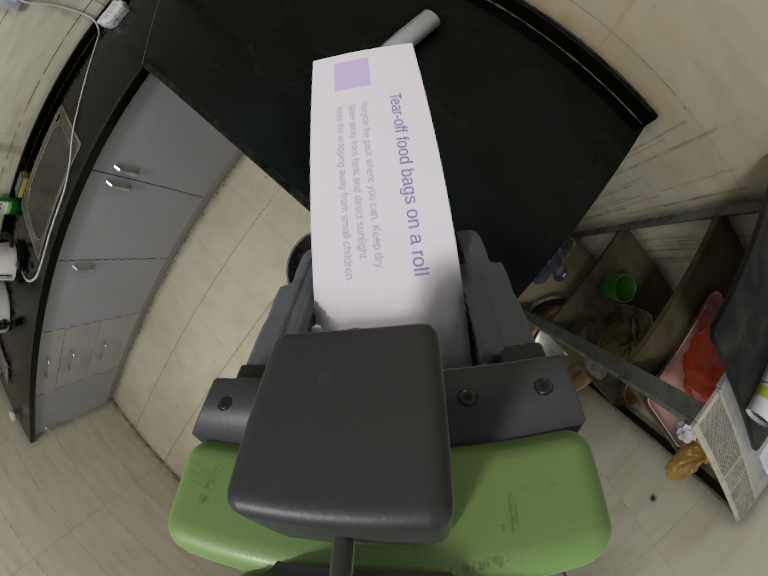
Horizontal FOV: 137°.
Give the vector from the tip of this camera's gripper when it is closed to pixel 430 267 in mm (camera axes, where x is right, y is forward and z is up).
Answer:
(13, -38, -5)

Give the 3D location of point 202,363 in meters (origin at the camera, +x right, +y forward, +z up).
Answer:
(-0.926, 1.424, -0.385)

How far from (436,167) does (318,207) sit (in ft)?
0.172

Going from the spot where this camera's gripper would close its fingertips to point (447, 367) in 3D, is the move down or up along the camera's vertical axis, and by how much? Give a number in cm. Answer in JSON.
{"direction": "down", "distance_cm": 4.1}

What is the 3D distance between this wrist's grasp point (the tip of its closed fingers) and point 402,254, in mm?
36

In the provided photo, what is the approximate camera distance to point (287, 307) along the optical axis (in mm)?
118

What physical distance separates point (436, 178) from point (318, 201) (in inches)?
1.99

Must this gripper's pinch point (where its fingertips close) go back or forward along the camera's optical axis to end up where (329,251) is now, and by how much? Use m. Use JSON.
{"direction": "back", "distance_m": 0.031}

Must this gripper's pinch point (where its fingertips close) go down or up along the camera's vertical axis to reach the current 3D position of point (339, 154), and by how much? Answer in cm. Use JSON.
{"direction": "up", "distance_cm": 4.7}

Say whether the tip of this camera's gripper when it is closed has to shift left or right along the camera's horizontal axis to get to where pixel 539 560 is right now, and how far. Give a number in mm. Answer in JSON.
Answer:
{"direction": "right", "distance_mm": 22}

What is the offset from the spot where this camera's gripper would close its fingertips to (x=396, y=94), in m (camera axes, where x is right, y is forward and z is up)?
(0.002, -0.021, 0.082)

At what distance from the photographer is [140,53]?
53.8 centimetres

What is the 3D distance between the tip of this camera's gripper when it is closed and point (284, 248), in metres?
1.248

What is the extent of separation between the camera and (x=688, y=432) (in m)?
0.360

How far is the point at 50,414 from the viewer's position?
3.130ft

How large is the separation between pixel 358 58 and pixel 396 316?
0.463 feet

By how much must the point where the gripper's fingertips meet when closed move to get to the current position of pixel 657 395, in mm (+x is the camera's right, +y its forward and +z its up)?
(382, 159, -164)

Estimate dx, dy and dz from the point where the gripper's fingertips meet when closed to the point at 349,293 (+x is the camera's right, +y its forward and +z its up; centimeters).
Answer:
(-1.8, -3.5, -1.4)

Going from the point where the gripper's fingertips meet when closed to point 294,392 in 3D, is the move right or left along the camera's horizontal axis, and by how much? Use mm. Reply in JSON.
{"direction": "left", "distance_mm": 19}

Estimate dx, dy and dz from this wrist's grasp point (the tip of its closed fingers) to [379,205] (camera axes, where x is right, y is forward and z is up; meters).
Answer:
(-0.006, -0.031, 0.021)
